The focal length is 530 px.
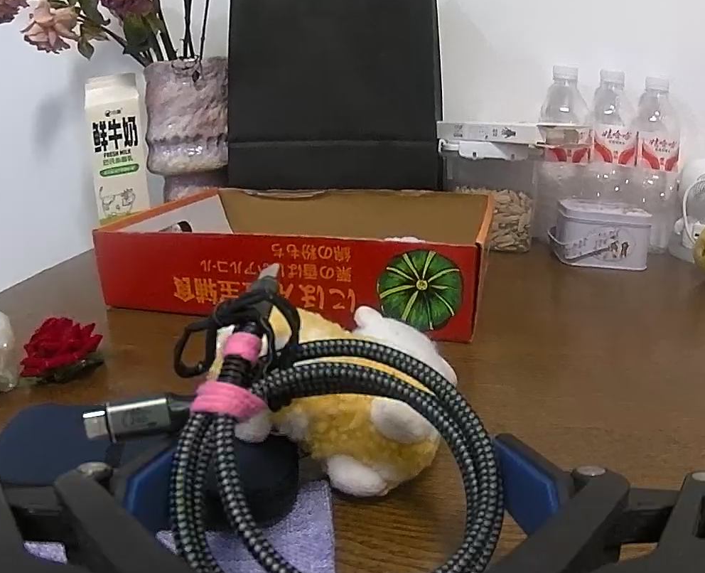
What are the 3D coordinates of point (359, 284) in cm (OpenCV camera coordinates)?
(0.5, -0.1, 37.0)

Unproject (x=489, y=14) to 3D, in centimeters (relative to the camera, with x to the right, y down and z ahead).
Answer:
(17.7, -35.4, 60.5)

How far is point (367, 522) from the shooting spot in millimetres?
201

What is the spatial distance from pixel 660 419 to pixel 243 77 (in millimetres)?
564

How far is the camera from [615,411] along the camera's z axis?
0.273 meters

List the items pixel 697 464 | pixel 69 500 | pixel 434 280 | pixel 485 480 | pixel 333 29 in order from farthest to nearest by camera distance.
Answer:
pixel 333 29 > pixel 434 280 > pixel 697 464 > pixel 485 480 > pixel 69 500

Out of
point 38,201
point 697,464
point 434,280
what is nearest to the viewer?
point 697,464

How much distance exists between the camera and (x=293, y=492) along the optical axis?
0.653ft

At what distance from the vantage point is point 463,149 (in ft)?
1.835

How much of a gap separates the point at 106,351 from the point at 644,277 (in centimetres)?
52.2

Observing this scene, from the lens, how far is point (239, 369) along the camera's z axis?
0.437 ft

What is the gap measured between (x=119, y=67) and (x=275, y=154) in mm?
366

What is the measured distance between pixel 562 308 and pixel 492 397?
0.556 feet

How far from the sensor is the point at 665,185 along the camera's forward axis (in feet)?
1.870

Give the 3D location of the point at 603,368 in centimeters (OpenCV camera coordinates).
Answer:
(16.8, 5.3, 32.3)

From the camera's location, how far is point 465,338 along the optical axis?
1.193 ft

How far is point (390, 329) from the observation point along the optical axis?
0.842 feet

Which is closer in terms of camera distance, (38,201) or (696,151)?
(696,151)

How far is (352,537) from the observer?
0.193 meters

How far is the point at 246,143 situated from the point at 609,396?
19.63 inches

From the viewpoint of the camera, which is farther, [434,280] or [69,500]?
[434,280]

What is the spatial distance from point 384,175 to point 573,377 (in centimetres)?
34.4
